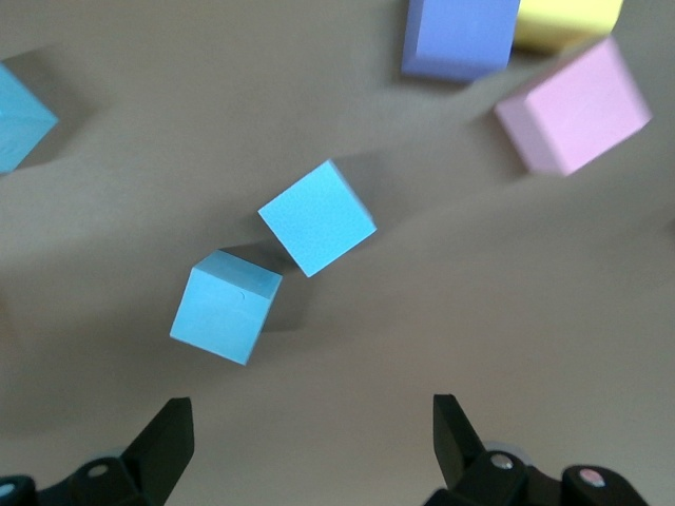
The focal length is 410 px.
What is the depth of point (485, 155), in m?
0.327
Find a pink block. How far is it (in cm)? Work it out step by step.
Position in the image: (571, 115)
Endpoints: (552, 72), (600, 154)
Size in the image = sqrt((600 - 552)**2 + (154 - 72)**2) = 95 px
True size ~ 6.4 cm
Distance = focal length * true size / size in the image = 410 * 6.4 / 95 = 27.6 cm
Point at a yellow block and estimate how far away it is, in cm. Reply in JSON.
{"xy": [552, 25], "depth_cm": 26.0}
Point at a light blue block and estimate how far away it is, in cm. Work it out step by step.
Position in the image: (230, 292)
Endpoints: (206, 349), (242, 261)
Size in the image = sqrt((242 - 206)**2 + (349 - 261)**2) = 95 px
True size ~ 7.5 cm
Distance = focal length * true size / size in the image = 410 * 7.5 / 95 = 32.4 cm
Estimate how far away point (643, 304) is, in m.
0.356
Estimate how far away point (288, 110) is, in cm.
31.9
